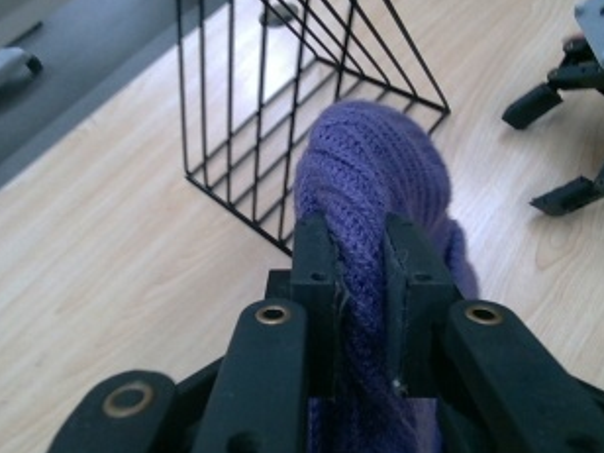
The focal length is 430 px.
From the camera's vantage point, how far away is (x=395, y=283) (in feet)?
0.281

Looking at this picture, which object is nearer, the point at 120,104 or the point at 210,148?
the point at 210,148

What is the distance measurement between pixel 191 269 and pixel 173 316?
4.0 cm

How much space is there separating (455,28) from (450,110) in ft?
0.393

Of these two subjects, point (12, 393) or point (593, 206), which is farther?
point (12, 393)

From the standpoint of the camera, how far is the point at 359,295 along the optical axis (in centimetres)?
9.1

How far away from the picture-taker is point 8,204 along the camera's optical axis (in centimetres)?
43.4

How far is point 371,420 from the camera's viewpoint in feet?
0.303

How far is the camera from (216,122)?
43.4cm

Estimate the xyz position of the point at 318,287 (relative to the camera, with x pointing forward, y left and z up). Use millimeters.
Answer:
(78, -3, -11)

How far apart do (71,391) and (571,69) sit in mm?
434

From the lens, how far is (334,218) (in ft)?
0.347

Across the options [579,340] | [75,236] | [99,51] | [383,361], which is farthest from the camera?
[99,51]

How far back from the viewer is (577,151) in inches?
13.00

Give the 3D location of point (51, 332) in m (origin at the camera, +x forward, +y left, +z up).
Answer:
(0.347, 0.202, -0.086)

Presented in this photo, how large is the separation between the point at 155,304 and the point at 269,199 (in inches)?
4.99

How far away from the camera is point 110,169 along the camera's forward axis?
0.430 meters

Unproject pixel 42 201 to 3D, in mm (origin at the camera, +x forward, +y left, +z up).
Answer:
(428, 260, 26)

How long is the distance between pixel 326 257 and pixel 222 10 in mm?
540

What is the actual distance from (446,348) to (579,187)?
0.865 feet

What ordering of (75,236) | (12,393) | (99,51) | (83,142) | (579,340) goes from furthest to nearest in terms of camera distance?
1. (99,51)
2. (83,142)
3. (75,236)
4. (12,393)
5. (579,340)

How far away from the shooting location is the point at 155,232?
37.7 cm

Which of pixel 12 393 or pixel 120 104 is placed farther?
pixel 120 104
